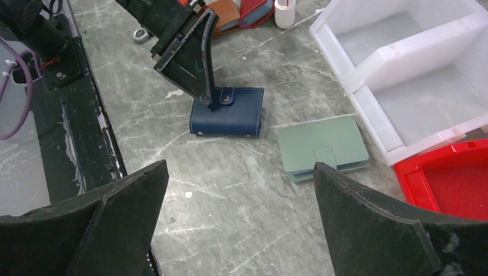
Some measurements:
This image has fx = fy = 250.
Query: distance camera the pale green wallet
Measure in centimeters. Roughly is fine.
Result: 32 cm
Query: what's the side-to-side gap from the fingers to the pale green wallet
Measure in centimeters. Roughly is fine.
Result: 10 cm right
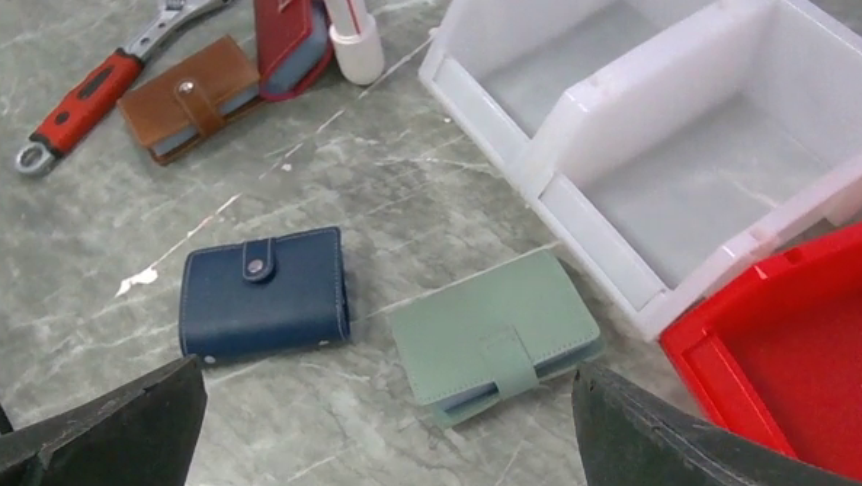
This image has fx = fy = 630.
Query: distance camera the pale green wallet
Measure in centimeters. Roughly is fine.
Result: 35 cm
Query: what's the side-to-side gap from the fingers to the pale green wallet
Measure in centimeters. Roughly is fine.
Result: 5 cm right
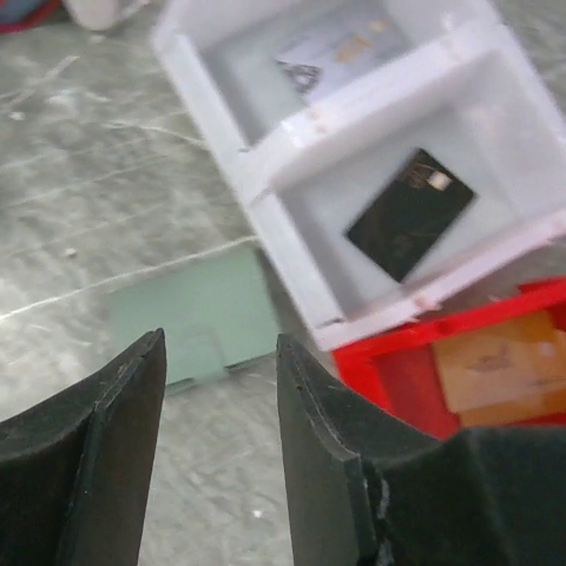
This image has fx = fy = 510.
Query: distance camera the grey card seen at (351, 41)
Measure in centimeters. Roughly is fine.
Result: 37 cm
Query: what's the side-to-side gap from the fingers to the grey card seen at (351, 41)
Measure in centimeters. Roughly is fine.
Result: 9 cm right
